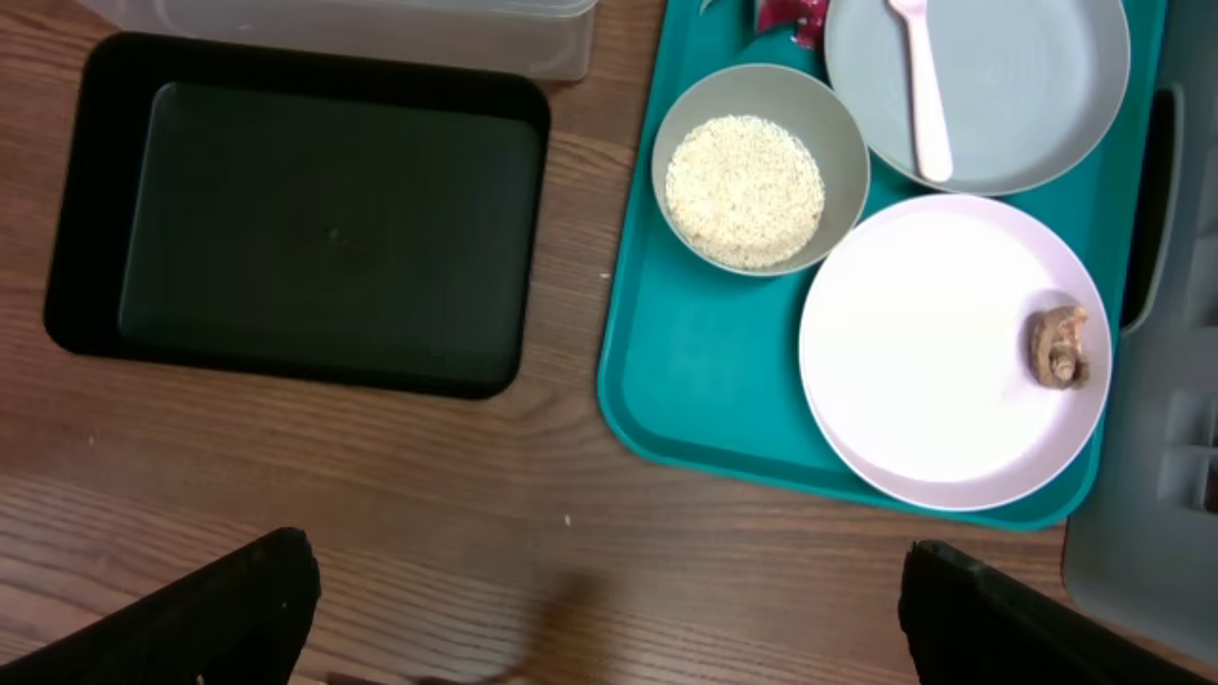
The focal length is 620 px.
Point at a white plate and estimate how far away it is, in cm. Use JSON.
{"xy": [941, 421], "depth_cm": 37.6}
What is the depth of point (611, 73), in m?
0.394
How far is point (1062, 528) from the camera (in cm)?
37.7
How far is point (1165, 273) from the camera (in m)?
0.349
